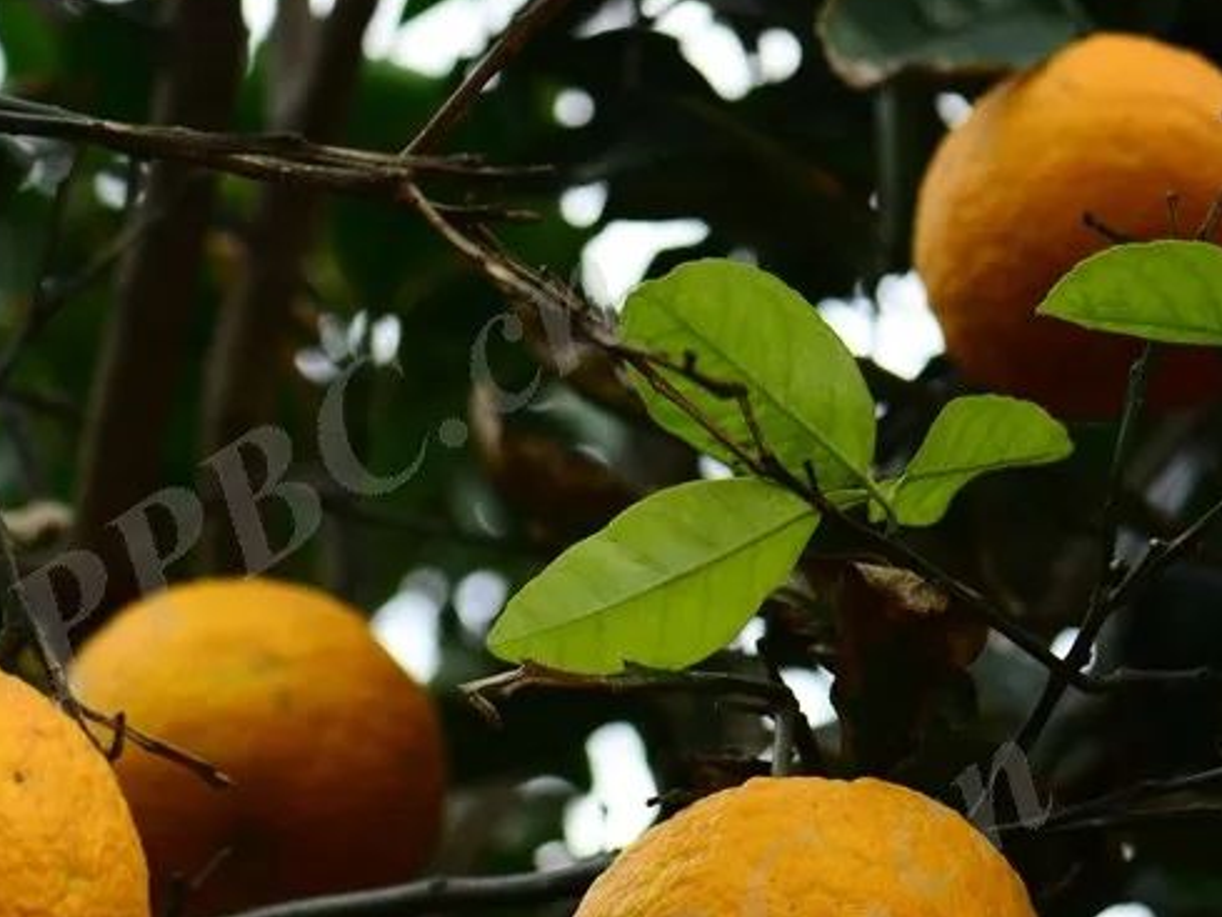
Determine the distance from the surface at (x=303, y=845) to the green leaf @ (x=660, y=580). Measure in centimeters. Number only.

17.2

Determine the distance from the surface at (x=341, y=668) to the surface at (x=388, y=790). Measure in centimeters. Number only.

2.5

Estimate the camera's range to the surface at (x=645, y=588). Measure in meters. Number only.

0.638

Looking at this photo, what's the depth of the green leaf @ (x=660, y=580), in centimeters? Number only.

63.9

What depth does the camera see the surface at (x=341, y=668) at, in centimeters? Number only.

79.6

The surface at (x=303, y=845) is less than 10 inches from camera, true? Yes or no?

No.

